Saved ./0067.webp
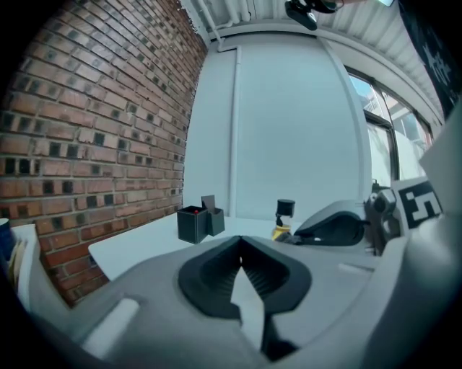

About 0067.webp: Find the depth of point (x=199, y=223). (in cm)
35.0 centimetres
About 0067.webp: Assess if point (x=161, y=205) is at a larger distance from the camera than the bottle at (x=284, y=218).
yes
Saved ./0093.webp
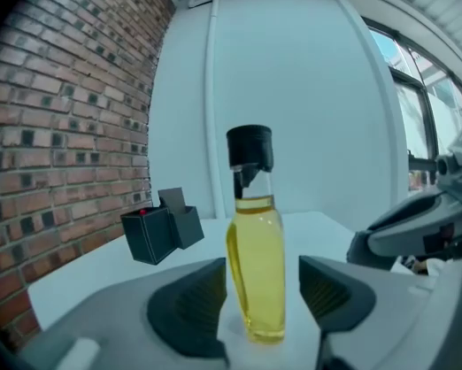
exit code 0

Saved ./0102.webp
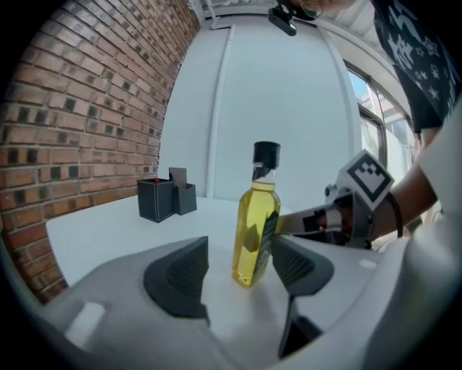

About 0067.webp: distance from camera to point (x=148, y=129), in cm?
44.5 centimetres
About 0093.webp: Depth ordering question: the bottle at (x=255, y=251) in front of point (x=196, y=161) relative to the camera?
yes
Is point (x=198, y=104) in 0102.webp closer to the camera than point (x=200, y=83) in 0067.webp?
yes
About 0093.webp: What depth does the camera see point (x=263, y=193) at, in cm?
8.3 centimetres
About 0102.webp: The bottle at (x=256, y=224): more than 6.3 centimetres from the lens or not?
yes
